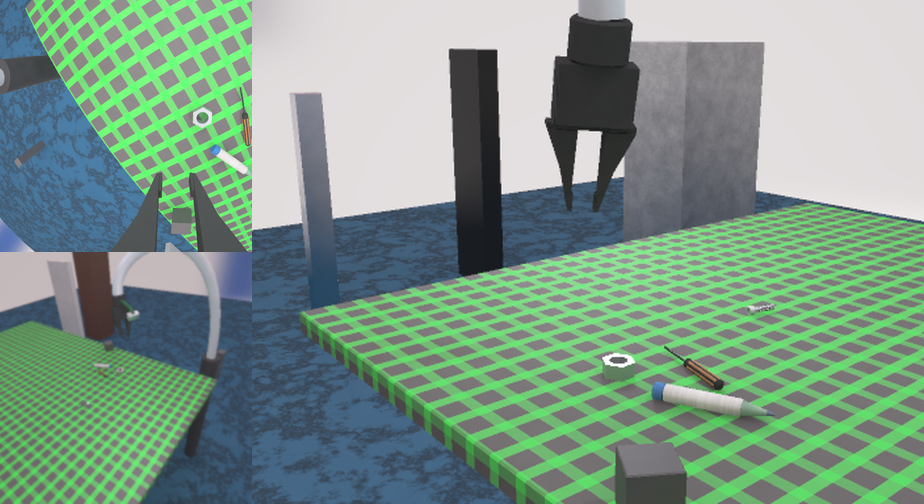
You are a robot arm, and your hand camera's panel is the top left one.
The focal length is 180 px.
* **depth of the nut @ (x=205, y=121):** 28 centimeters
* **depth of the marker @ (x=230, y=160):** 29 centimeters
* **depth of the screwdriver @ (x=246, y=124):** 26 centimeters
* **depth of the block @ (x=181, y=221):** 34 centimeters
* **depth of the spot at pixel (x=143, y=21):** 27 centimeters
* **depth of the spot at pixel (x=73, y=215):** 190 centimeters
